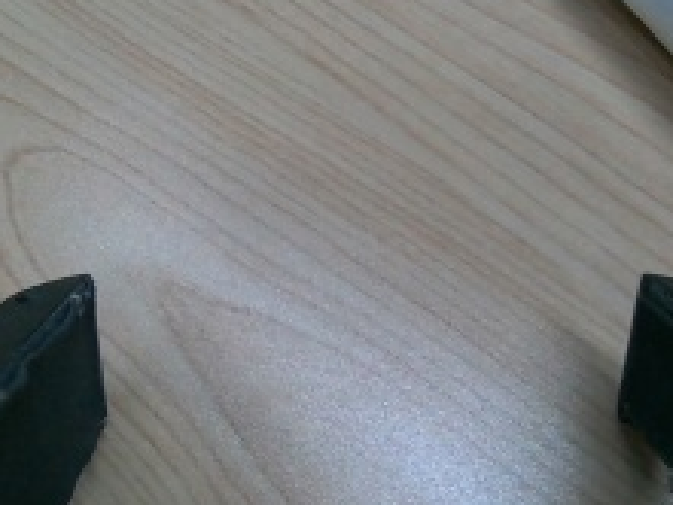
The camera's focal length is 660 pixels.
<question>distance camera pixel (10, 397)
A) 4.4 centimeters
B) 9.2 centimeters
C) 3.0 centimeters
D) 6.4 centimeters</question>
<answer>D)</answer>
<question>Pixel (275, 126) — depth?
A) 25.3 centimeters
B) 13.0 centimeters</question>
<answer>B)</answer>
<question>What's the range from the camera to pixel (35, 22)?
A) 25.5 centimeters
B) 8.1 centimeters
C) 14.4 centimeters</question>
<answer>C)</answer>
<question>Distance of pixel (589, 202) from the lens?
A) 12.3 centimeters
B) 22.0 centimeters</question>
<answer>A)</answer>
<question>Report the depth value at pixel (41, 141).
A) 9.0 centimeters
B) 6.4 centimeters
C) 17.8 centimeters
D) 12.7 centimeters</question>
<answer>D)</answer>
